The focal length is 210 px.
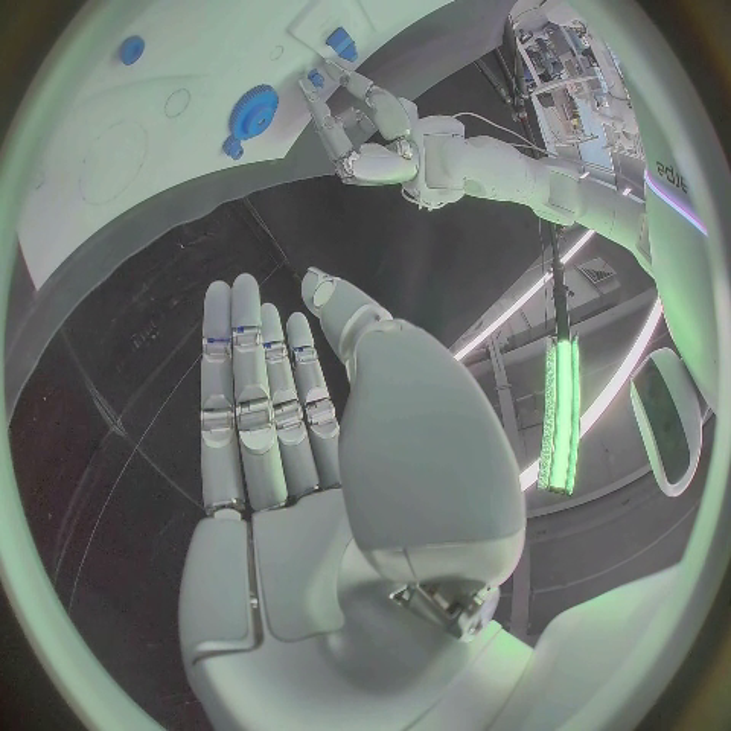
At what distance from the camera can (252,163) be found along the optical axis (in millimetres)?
239

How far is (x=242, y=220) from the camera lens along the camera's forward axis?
29.02 inches

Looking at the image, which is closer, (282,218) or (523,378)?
(282,218)

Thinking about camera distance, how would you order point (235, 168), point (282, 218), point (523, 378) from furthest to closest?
point (523, 378) > point (282, 218) > point (235, 168)

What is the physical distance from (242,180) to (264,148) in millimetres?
61

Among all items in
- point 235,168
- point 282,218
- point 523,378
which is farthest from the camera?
point 523,378

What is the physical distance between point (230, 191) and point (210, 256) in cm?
52.9

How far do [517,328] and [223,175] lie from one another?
3.444 m

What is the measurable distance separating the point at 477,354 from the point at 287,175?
9.651 ft

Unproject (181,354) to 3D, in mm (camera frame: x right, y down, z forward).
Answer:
(-599, -29, 539)

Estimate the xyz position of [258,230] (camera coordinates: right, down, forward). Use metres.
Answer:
(-0.463, -0.493, 0.797)

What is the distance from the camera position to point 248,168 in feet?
0.798

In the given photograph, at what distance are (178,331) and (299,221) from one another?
0.594 metres

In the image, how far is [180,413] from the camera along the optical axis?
0.531 meters

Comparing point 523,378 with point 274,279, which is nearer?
point 274,279

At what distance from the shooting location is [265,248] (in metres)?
0.864

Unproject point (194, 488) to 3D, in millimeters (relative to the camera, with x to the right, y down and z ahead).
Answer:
(-595, 356, 544)

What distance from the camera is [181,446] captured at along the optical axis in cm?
52.6

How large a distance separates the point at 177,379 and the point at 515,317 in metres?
3.676

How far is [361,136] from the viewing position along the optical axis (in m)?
0.484

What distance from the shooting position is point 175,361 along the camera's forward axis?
0.520 m

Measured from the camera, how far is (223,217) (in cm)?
65.0
